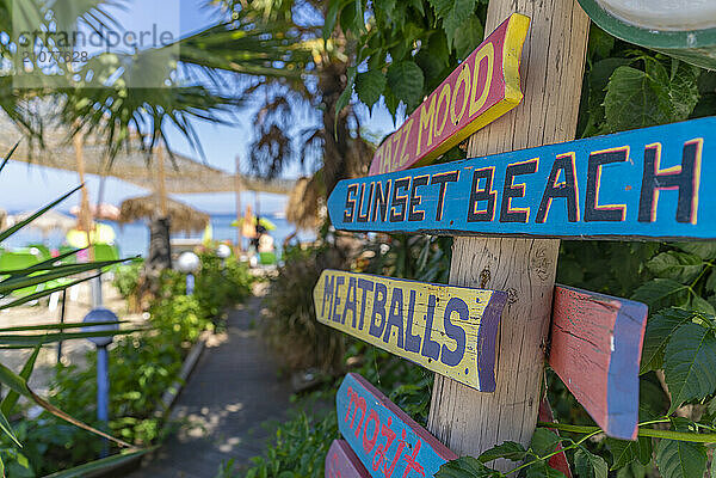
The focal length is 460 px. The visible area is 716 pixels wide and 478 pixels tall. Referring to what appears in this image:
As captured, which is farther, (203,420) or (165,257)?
(165,257)

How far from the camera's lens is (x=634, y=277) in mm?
902

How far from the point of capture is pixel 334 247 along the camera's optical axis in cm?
379

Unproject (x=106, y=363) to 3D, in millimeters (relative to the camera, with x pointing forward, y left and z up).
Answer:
(2459, 1347, -669)

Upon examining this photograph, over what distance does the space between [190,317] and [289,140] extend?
2.10 metres

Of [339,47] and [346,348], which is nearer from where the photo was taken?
[346,348]

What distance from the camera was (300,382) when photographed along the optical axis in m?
3.49

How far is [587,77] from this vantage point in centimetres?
82

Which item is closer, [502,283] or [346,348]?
[502,283]

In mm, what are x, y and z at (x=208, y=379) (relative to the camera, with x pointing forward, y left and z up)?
(3799, 1241, -1162)

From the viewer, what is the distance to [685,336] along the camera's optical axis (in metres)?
0.54

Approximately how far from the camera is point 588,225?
0.46 meters

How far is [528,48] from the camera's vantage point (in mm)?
633

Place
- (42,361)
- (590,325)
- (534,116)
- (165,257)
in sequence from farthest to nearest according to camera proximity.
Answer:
(165,257), (42,361), (534,116), (590,325)

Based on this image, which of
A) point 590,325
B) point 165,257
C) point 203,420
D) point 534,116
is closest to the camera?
point 590,325

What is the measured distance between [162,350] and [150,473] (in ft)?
3.91

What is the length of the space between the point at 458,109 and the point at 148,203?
15.5 meters

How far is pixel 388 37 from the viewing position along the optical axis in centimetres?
109

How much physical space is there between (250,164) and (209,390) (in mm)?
2543

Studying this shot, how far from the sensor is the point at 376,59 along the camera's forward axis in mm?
1035

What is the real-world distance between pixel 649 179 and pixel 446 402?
0.44m

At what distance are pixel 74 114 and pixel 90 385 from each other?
1.87 m

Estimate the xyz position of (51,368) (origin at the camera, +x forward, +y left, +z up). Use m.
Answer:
(3.22, 2.15, -0.91)
